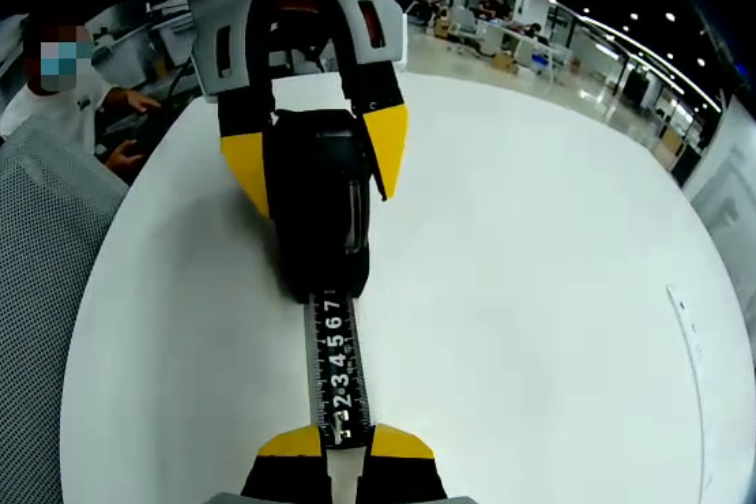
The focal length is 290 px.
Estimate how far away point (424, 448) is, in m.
0.08
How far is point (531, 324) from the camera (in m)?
0.16
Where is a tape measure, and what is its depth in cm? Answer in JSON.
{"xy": [333, 331], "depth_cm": 14.3}
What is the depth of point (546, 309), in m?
0.16
